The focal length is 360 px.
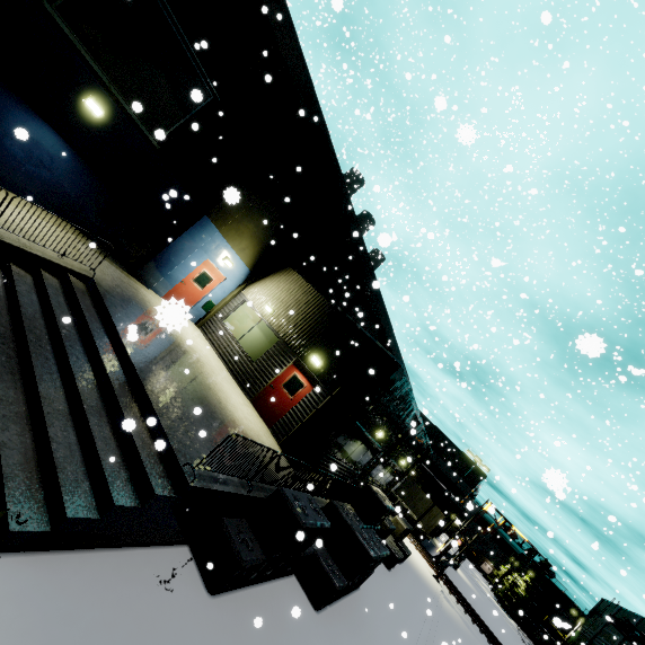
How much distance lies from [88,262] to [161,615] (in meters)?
8.72

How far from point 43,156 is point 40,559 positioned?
34.1 ft

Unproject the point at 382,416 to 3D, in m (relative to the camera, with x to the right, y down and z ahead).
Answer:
(2.53, 3.96, 15.20)

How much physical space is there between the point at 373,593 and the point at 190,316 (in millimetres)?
16468

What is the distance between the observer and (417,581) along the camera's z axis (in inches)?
915

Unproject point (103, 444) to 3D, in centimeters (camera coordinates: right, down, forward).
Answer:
(-343, 191, 559)

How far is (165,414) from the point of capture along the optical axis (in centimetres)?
690

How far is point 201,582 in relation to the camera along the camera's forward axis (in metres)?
6.51

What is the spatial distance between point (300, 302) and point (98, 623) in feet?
39.5

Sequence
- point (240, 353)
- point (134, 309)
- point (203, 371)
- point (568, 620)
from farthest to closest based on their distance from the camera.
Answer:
point (568, 620) → point (240, 353) → point (203, 371) → point (134, 309)

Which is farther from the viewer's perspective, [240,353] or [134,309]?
[240,353]

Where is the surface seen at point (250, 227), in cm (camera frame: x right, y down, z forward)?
(-305, -405, 1529)

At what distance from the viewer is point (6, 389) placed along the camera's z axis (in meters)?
5.49

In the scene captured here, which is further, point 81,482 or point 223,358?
point 223,358

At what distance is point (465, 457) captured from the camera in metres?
44.1

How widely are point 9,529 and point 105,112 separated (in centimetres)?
1083

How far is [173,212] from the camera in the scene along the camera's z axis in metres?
13.2

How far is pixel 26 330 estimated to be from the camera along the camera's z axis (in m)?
6.61

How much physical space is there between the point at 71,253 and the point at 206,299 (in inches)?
264

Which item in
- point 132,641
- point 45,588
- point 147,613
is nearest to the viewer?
point 45,588

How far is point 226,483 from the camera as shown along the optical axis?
689 centimetres

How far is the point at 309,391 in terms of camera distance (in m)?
13.4

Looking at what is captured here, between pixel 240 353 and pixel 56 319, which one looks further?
pixel 240 353
